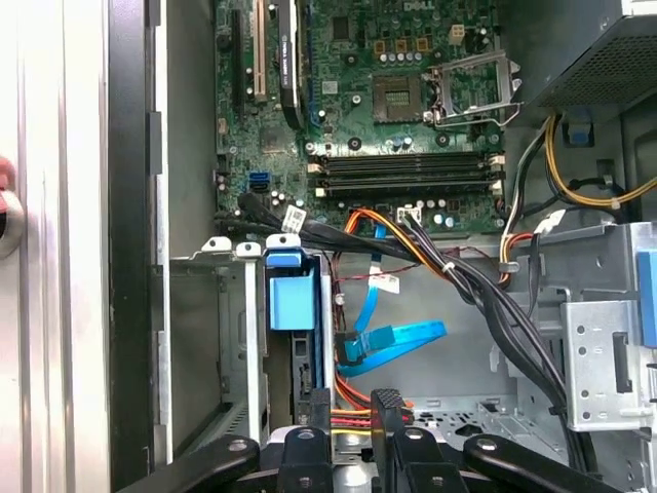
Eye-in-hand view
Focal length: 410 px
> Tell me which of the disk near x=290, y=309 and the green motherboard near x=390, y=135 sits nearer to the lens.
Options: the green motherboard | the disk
the disk
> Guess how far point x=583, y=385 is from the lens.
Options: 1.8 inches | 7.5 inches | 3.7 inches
7.5 inches
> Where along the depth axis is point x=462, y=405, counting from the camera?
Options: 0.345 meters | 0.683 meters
0.345 meters
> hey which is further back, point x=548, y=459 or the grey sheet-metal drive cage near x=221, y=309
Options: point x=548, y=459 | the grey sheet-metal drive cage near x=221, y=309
the grey sheet-metal drive cage near x=221, y=309
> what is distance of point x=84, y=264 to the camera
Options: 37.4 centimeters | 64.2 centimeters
37.4 centimeters
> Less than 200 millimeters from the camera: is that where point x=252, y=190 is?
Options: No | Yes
No
